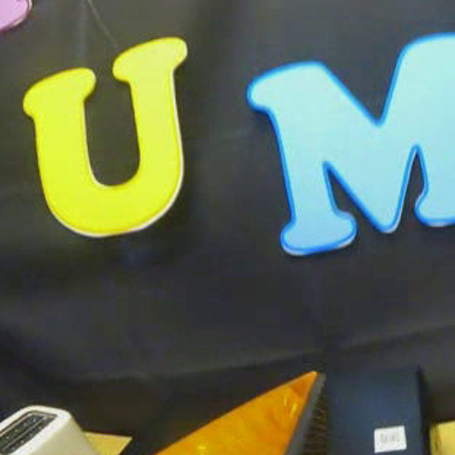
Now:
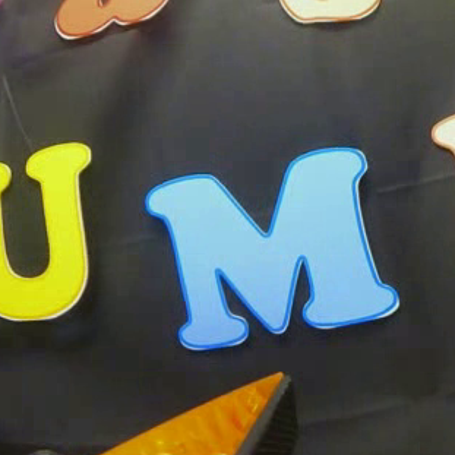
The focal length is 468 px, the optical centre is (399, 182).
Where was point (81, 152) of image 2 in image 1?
[176, 47]
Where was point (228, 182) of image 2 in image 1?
[337, 69]
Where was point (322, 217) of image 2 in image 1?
[437, 104]
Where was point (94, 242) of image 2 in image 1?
[189, 140]
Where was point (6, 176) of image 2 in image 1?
[90, 81]
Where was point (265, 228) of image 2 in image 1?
[377, 116]
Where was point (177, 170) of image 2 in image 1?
[281, 60]
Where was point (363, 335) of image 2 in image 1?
out of view
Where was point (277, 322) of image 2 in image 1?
[387, 219]
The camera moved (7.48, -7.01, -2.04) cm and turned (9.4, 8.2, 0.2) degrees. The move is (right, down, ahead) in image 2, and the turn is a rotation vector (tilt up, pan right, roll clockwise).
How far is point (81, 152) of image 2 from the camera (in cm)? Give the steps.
Same point in image 1: (176, 47)
Lens distortion: too large to triangulate
Depth: about 60.8 cm
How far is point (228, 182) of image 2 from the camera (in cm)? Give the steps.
Same point in image 1: (337, 69)
Lens distortion: too large to triangulate
Depth: about 65.5 cm
